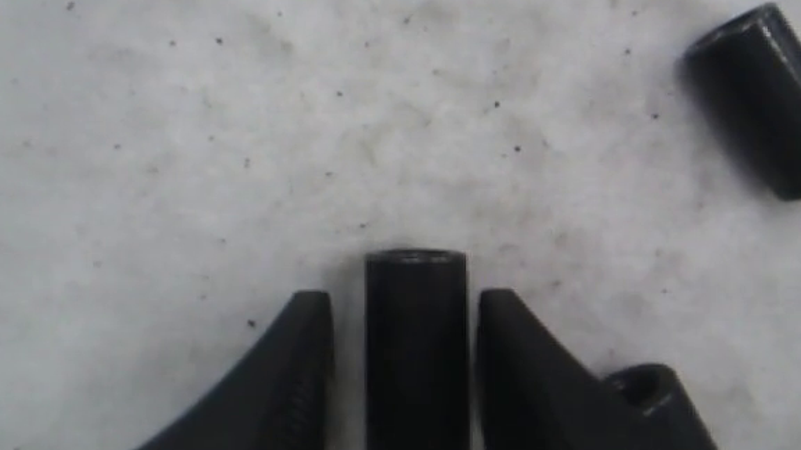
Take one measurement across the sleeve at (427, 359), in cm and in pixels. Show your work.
Physical span: about 1.7 cm
Endpoints: (366, 359), (469, 359)
Span in the image = 469 - 366 = 103 px
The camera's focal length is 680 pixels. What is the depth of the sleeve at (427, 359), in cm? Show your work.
Depth = focal length * physical span / span in the image = 680 * 1.7 / 103 = 11.2 cm
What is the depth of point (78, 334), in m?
0.12
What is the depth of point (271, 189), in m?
0.12
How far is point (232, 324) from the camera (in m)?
0.12
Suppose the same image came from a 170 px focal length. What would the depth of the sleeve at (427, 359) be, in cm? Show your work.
Depth = focal length * physical span / span in the image = 170 * 1.7 / 103 = 2.8 cm
